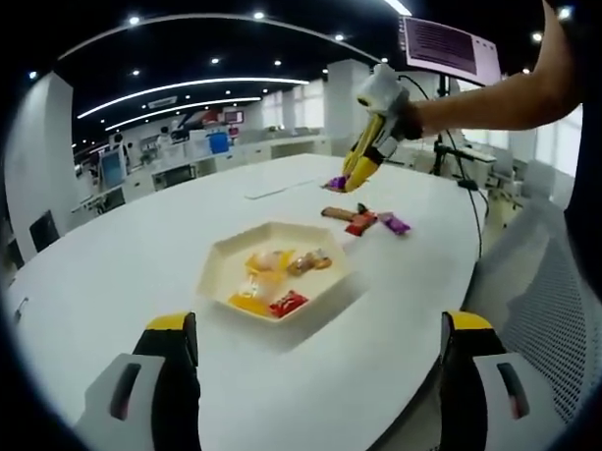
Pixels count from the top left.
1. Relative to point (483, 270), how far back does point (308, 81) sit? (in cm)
Around 485.6 cm
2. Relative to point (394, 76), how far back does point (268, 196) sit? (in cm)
Around 40.5 cm
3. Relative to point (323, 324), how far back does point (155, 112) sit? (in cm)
Around 433.3 cm
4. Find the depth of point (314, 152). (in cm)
Around 327.1 cm
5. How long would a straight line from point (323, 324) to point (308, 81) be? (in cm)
Around 658.0 cm
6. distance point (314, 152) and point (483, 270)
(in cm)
Around 328.6 cm
